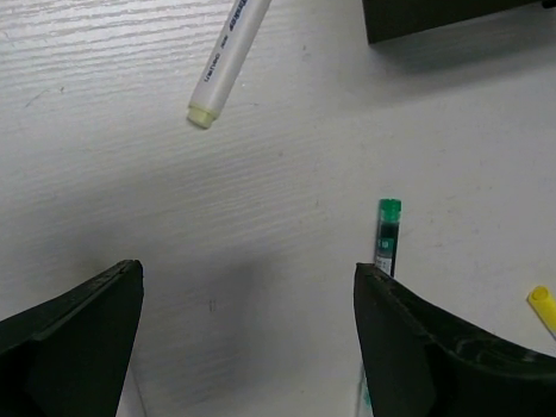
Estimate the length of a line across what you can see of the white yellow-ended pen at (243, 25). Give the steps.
Physical size ~ 1.3 cm
Opposite edges: (228, 18), (256, 31)
Size in pixels = sqrt((256 - 228)**2 + (31 - 18)**2) = 31 px
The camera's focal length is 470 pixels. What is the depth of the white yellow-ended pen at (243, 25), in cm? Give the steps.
Depth = focal length * physical size / size in pixels = 470 * 1.3 / 31 = 19.7 cm
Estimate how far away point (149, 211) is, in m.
0.204
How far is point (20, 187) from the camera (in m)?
0.188
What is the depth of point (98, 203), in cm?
19.8
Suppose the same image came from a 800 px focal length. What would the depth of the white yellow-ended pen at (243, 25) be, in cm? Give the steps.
Depth = focal length * physical size / size in pixels = 800 * 1.3 / 31 = 33.5 cm
